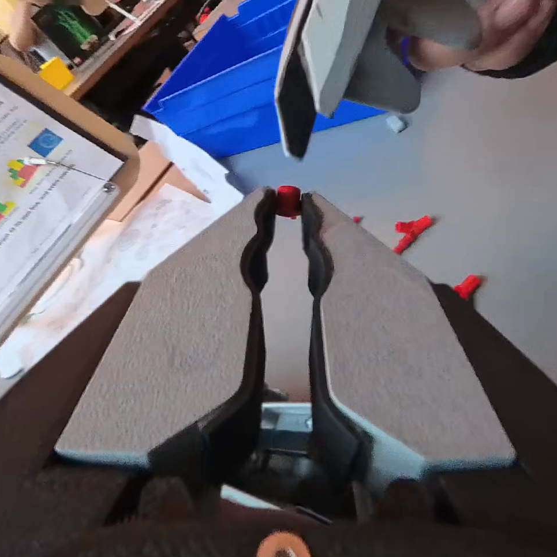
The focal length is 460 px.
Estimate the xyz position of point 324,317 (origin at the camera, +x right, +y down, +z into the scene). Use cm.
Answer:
(0.9, 0.7, 8.7)

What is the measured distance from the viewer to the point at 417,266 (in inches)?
11.56

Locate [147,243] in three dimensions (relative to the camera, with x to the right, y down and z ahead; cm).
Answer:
(-13.9, -4.0, 49.9)

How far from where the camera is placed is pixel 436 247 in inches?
11.55

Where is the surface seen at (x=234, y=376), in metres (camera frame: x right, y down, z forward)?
(-0.007, 0.015, 0.077)

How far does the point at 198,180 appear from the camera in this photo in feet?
1.81

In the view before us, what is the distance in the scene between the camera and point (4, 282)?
0.47 metres

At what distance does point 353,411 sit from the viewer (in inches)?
2.81

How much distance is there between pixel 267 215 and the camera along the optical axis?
124 millimetres

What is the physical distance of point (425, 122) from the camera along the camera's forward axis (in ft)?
1.25

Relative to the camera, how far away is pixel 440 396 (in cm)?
7.4

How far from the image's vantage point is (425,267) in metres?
0.29

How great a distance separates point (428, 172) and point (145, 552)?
332 millimetres
